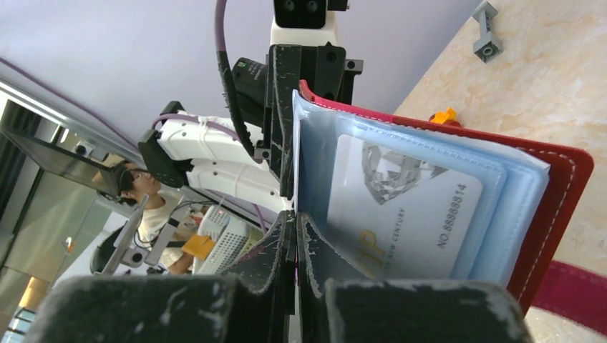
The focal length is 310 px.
Would at least one of these be false in the camera view: 'the whitish credit card at (401,208) is right of the gripper', 'the gripper is left of the whitish credit card at (401,208)'? no
Scanning the photo from its left edge to its right, does the centre come before or after the whitish credit card at (401,208)? before
